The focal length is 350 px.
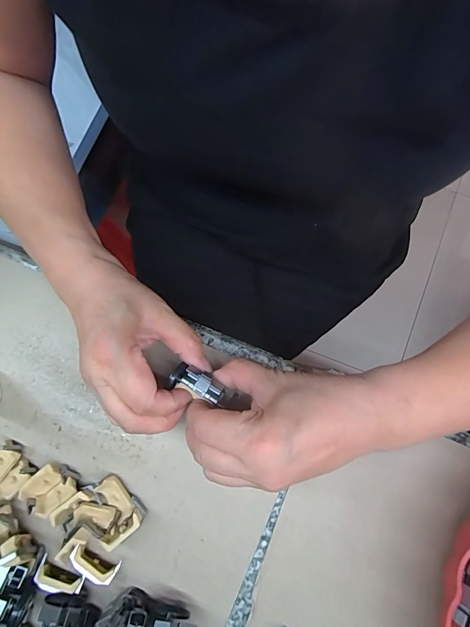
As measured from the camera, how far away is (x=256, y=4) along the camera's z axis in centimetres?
14.5

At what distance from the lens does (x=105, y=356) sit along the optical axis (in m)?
0.205

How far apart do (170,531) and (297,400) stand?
15.3cm

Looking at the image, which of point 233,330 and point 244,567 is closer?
point 244,567

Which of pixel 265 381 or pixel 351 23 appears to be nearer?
pixel 351 23

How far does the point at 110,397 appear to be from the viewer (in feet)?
0.697

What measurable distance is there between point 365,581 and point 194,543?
0.126 m

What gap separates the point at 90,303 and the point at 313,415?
0.155 meters

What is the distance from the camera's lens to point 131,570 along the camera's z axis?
257 millimetres

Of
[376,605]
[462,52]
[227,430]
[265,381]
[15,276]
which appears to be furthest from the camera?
[15,276]

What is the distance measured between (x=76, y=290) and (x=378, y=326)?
96.1 centimetres

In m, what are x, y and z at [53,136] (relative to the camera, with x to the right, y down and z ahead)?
(-0.141, -0.137, 0.269)

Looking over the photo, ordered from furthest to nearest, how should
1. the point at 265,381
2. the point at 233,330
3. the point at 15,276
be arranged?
the point at 233,330, the point at 15,276, the point at 265,381

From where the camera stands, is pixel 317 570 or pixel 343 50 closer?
pixel 343 50

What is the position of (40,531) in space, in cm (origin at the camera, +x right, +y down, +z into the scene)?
(-14.8, 16.5, 26.4)

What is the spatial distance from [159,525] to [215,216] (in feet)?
0.878

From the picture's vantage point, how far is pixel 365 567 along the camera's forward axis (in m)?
0.249

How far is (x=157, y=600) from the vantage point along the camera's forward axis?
25.5 centimetres

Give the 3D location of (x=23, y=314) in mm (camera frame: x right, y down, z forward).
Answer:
(-174, 1, 286)

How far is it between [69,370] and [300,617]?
252mm

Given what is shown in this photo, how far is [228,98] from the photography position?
7.39 inches

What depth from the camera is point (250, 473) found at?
190 millimetres

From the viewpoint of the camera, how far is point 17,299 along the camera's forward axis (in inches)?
11.37
